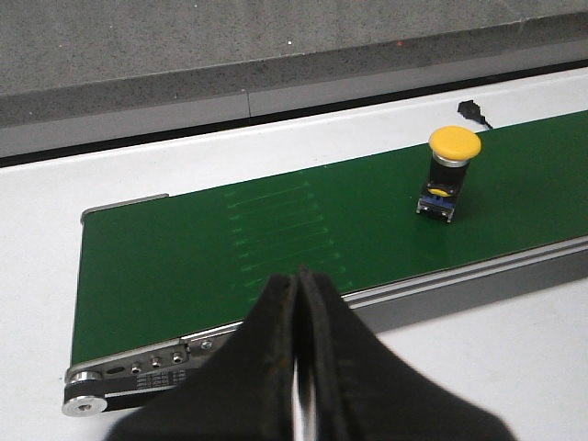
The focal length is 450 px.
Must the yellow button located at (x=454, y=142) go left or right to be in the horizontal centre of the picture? Left.
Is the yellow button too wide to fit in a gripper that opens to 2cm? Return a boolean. True
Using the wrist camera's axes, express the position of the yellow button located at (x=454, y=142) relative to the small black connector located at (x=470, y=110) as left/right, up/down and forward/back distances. Left 11.1cm / down 7.4cm / back 25.4cm.
